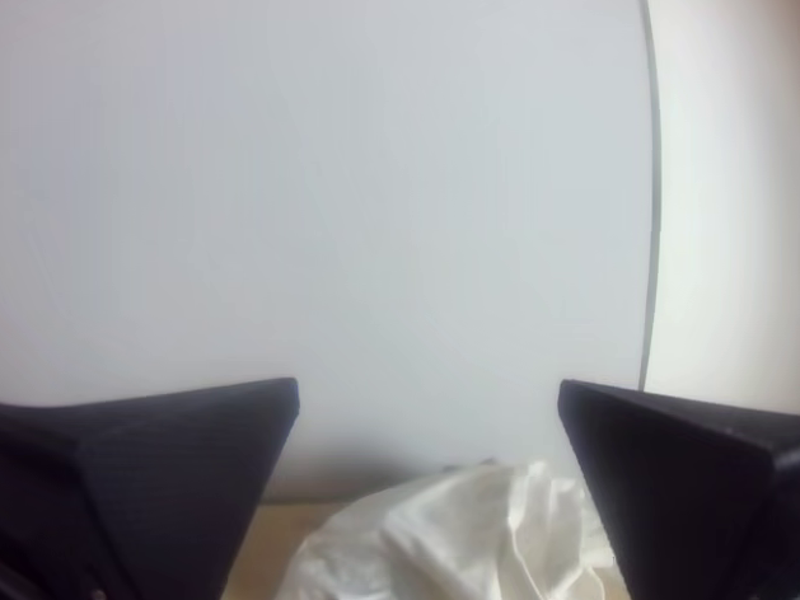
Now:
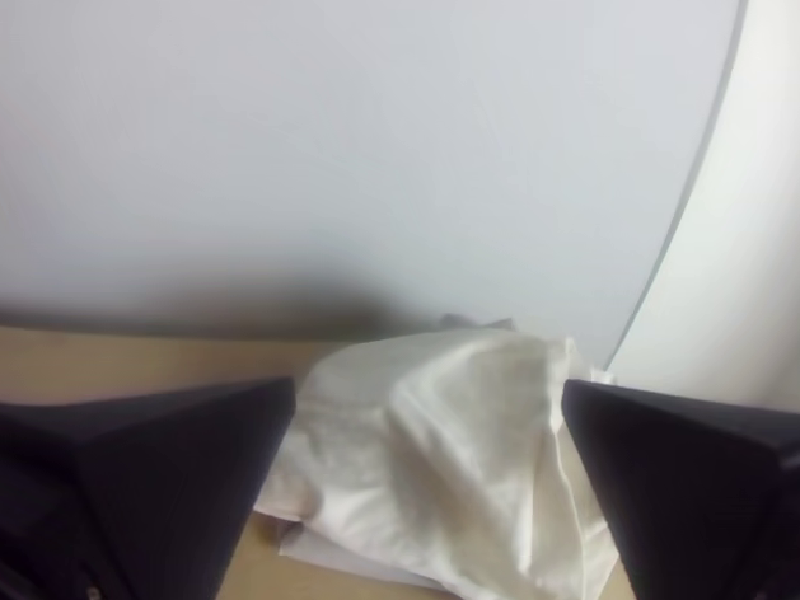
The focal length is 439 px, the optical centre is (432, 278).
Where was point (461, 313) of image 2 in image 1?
[459, 463]
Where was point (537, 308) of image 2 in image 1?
[535, 446]
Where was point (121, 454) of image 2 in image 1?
on the gripper
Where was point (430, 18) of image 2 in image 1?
[386, 218]
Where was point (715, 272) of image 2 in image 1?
[702, 368]
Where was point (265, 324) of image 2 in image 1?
[290, 493]
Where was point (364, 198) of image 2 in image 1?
[360, 378]
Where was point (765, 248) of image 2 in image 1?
[746, 328]
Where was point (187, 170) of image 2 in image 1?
[208, 365]
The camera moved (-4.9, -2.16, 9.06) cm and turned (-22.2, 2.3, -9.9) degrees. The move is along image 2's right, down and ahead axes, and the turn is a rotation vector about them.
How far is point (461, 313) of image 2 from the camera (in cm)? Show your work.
Same point in image 1: (459, 463)
Lens distortion: too large to triangulate
Depth by eye ≈ 68.3 cm
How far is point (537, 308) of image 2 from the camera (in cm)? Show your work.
Same point in image 1: (535, 446)
Lens distortion: too large to triangulate
Depth by eye ≈ 71.6 cm
